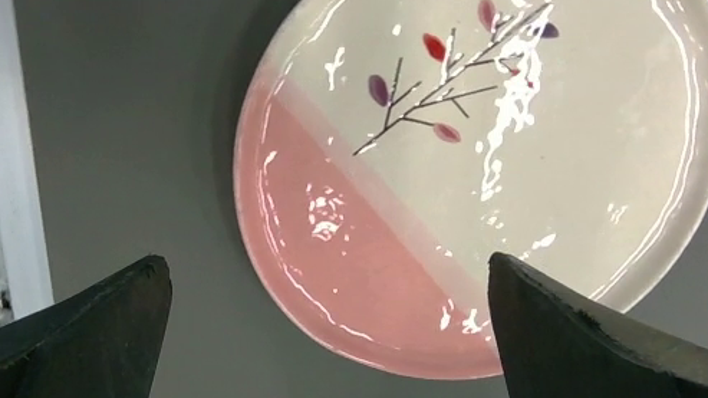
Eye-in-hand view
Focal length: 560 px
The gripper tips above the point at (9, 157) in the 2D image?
No.
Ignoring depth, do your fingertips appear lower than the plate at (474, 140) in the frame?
Yes.
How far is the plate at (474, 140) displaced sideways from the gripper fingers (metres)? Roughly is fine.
Approximately 0.06 m to the right.
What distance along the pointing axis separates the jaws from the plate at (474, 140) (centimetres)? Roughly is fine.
I'd say 9 cm.
